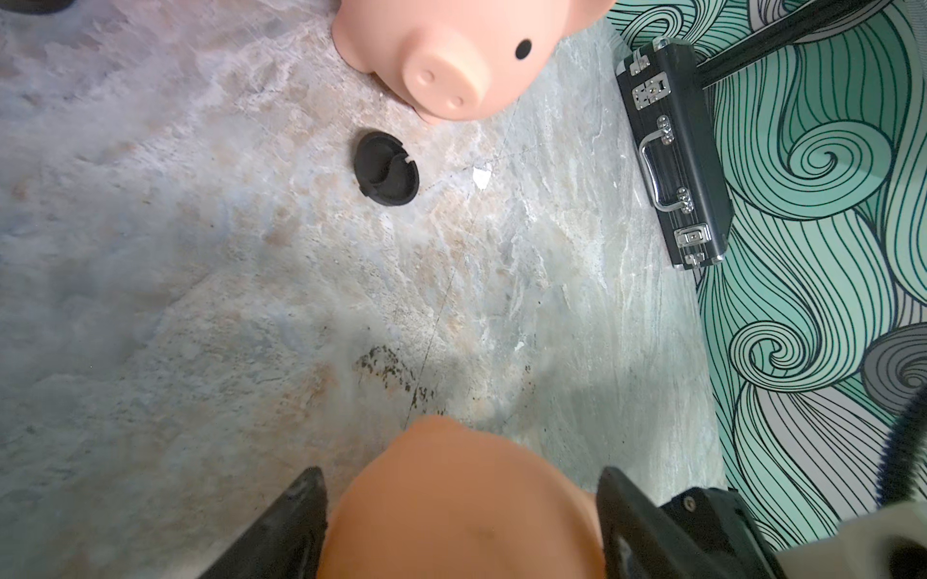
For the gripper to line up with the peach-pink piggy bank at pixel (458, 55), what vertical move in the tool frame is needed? I'd say 110 millimetres up.
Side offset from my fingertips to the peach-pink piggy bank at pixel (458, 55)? 1 millimetre to the right, more or less.
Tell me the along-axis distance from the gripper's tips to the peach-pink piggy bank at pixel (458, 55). It's 92 millimetres.
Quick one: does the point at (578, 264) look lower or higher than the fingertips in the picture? In the picture, the point at (578, 264) appears higher than the fingertips.
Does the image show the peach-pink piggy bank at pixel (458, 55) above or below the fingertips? The peach-pink piggy bank at pixel (458, 55) appears above the fingertips in the image.
